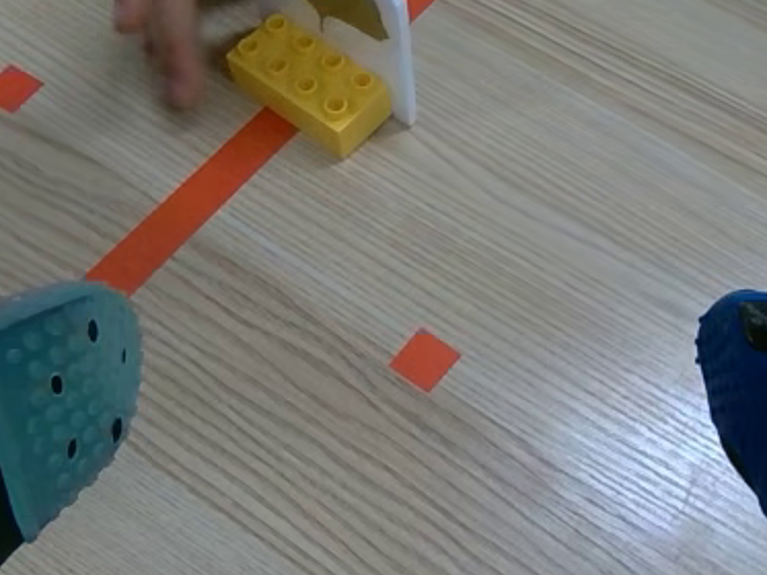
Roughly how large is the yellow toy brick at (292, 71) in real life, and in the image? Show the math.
Actual size ≈ 6.8 cm
Opposite edges: (245, 38), (375, 129)
Apparent size = √((375 - 245)² + (129 - 38)²) = 159 px
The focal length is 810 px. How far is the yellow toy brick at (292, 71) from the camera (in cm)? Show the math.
Depth = focal length · actual size / apparent size = 810 · 6.8 / 159 = 34.6 cm
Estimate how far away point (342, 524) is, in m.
0.274
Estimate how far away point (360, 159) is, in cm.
34.4
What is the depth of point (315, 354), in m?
0.302
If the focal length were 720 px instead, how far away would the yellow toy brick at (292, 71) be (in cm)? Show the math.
Depth = focal length · actual size / apparent size = 720 · 6.8 / 159 = 30.8 cm
